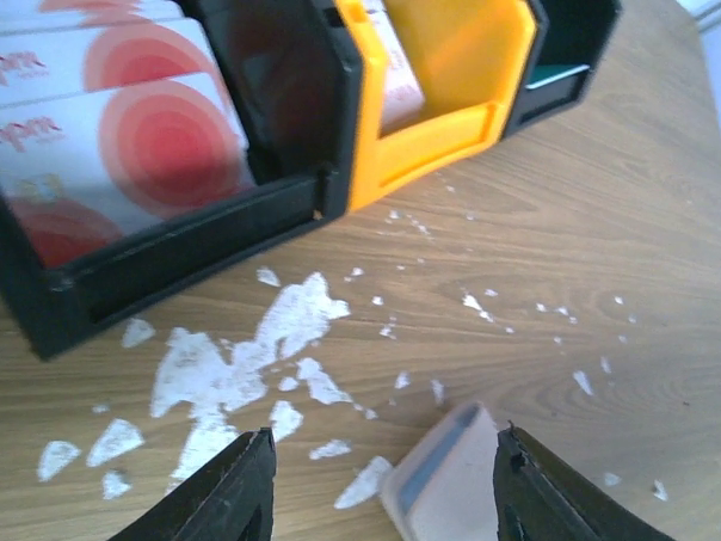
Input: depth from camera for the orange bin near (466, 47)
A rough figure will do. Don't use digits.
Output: Twenty-four centimetres
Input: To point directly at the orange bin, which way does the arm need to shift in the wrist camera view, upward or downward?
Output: Up
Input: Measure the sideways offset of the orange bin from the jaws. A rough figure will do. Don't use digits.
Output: Right by four centimetres
